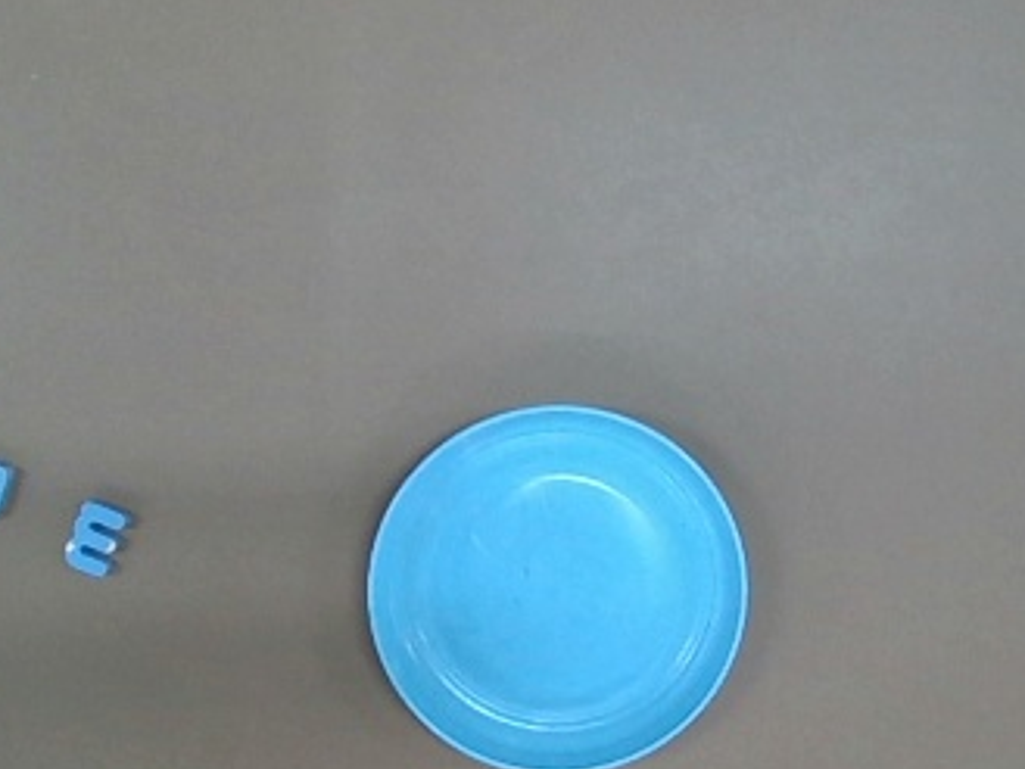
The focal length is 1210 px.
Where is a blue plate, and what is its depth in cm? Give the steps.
Pixel: (559, 577)
Endpoints: (369, 589), (746, 589)
Size in pixels = 746 − 369 = 377 px
Actual size ≈ 19.7 cm
Distance = focal length × actual size / size in pixels = 1210 × 19.7 / 377 = 63.2 cm
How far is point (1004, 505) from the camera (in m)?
0.660
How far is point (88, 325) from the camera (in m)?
0.625
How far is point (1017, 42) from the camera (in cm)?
63.4
